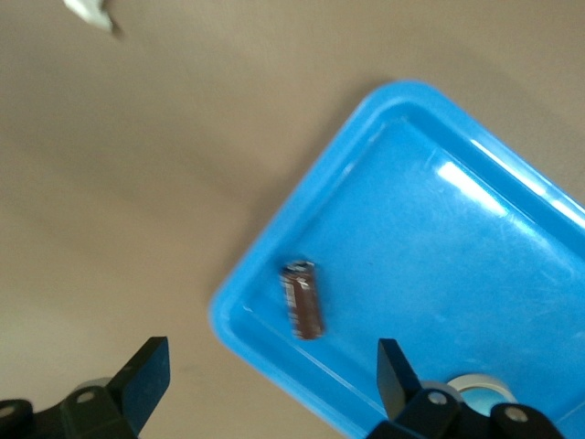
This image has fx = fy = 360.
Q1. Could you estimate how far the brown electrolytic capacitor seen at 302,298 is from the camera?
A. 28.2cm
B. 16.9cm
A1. A

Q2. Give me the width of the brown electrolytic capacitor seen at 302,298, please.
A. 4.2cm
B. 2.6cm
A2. B

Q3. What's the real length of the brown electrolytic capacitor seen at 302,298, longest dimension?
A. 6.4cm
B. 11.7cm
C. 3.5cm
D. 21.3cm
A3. A

